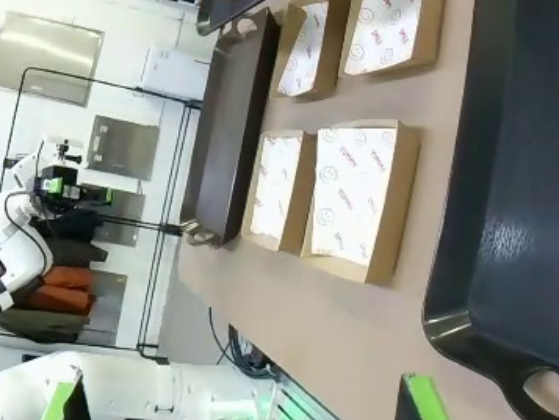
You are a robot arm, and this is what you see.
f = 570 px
estimated depth of point (50,22) ... 151 in.
estimated depth of point (509,49) ... 16 in.
estimated depth of point (531,416) ... 11 in.
estimated depth of point (293,90) ... 29 in.
